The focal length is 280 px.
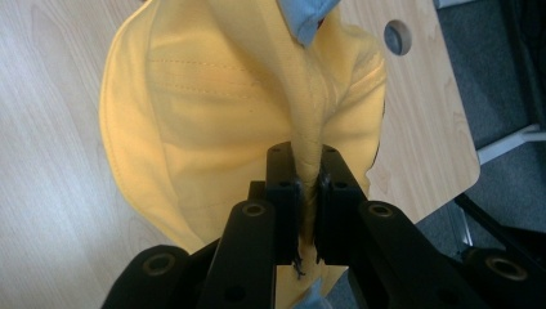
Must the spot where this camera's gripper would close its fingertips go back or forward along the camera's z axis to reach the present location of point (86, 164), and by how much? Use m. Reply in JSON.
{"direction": "forward", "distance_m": 0.144}

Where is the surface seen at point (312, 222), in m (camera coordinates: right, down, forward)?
(0.013, 0.022, 0.091)

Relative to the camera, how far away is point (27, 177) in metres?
0.240

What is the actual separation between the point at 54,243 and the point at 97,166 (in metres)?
0.076

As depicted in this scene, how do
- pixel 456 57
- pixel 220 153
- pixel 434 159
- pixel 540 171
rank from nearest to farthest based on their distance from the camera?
pixel 220 153
pixel 434 159
pixel 456 57
pixel 540 171

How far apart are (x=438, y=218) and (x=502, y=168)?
484mm

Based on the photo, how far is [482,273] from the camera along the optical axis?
54 mm

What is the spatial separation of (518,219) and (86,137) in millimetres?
1925

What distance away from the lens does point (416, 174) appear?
396 millimetres

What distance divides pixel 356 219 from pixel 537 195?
6.673 ft

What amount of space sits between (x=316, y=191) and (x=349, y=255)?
2.1 centimetres

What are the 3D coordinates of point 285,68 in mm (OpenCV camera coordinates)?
(4, -25, 82)

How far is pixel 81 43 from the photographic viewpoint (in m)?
0.255

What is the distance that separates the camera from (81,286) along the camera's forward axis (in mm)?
254

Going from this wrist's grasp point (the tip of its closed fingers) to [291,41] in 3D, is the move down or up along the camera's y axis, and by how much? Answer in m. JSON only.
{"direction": "up", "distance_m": 0.039}

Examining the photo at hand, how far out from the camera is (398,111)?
0.385 m

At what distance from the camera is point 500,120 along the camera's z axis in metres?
1.399

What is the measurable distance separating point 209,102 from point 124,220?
0.644ft

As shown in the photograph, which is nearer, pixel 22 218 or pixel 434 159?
pixel 22 218

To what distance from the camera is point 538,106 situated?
150.5cm

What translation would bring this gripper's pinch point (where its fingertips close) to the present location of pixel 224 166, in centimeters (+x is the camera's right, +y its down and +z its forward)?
(-3.3, 0.0, 3.0)

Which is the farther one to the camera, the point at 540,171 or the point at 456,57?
the point at 540,171

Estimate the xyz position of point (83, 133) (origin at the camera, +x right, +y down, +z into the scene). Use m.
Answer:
(-0.174, -0.019, 0.255)

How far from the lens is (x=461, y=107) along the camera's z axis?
42.7 centimetres

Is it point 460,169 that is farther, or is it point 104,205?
point 460,169

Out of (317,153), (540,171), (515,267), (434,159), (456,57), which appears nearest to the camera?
(515,267)

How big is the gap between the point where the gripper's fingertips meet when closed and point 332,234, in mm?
37
